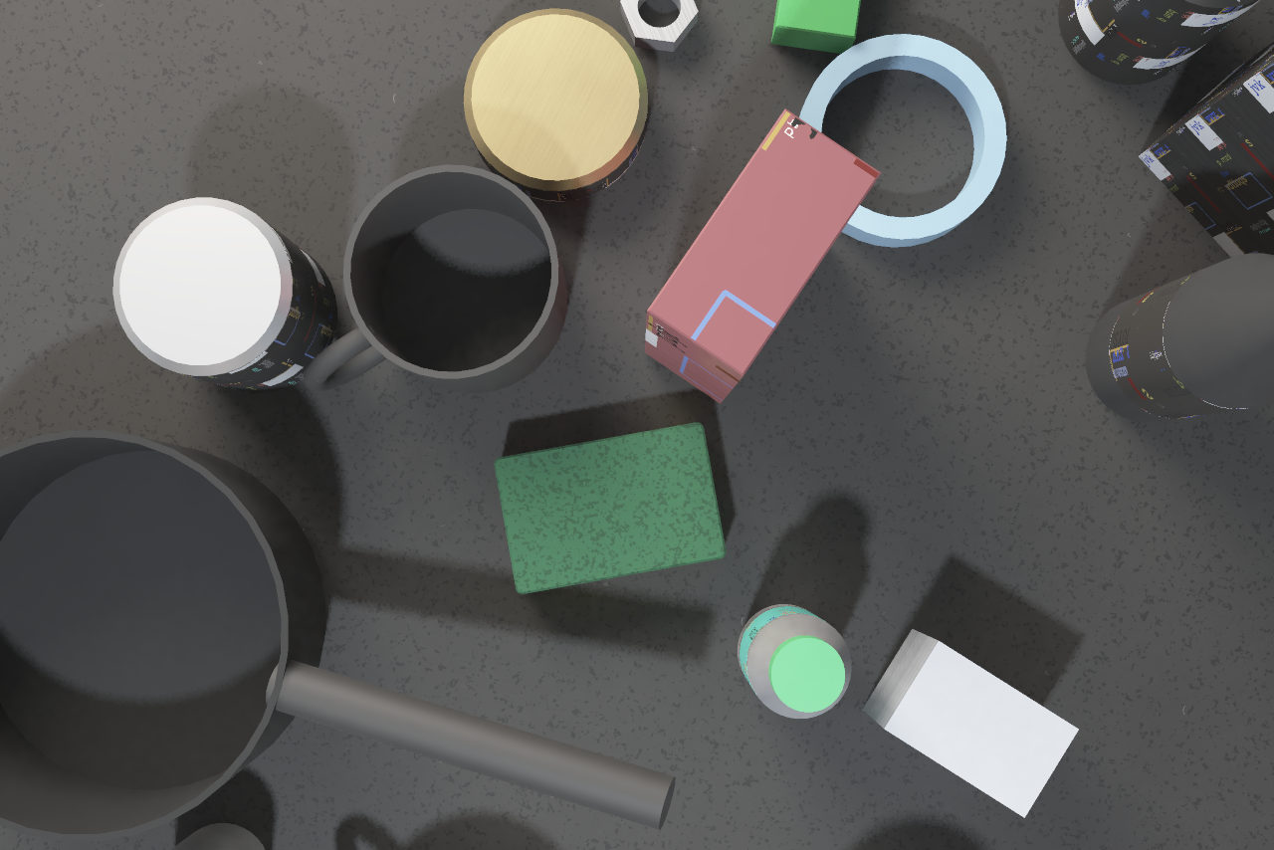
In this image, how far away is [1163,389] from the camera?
0.69m

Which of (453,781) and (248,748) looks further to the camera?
(453,781)

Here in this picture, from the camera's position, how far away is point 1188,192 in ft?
2.51

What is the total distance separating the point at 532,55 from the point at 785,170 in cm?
18.8

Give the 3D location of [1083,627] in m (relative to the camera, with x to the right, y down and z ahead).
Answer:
(0.211, 0.096, 0.774)

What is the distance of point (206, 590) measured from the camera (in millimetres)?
770

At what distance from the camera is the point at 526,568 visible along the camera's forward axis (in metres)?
0.74

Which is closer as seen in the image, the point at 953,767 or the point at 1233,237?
the point at 953,767

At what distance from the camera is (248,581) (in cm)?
77.1

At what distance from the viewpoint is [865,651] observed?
773 mm

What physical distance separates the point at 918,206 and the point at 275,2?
12.74 inches

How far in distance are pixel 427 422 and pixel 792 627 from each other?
0.678 ft

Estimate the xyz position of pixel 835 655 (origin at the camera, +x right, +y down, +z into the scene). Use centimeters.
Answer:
(8.0, 9.3, 66.5)

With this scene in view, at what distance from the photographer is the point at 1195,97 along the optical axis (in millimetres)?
786

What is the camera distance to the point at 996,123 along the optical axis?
0.76 m

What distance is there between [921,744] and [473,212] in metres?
0.32
